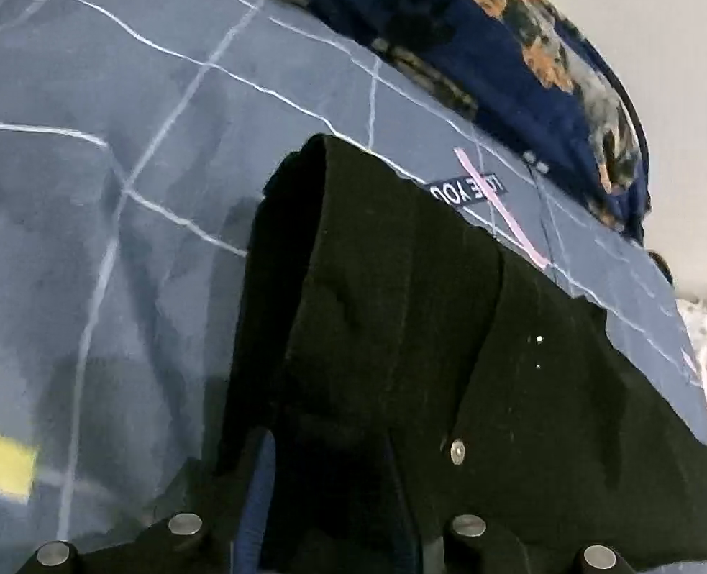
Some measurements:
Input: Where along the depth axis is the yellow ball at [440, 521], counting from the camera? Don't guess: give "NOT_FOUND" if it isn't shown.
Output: NOT_FOUND
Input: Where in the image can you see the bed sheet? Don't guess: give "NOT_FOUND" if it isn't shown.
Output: [2, 213]
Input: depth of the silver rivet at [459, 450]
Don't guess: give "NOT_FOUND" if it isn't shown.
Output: 7.1 inches
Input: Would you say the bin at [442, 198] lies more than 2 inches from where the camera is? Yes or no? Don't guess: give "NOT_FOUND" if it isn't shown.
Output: NOT_FOUND
